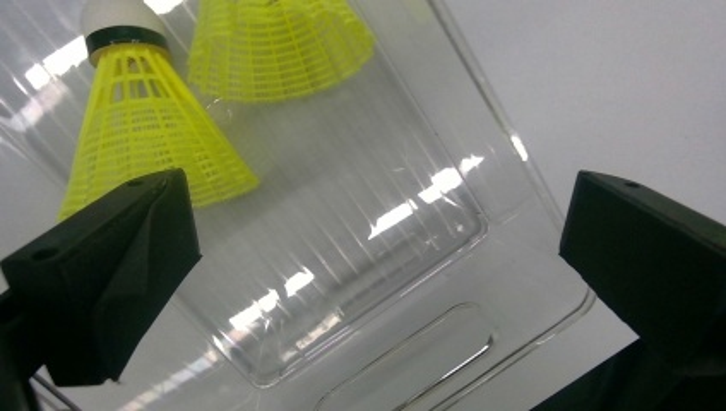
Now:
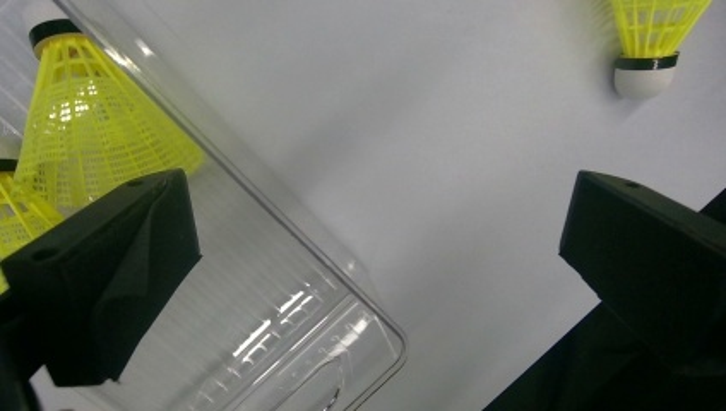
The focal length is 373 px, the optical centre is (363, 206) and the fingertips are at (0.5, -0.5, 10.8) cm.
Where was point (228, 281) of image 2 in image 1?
[362, 182]
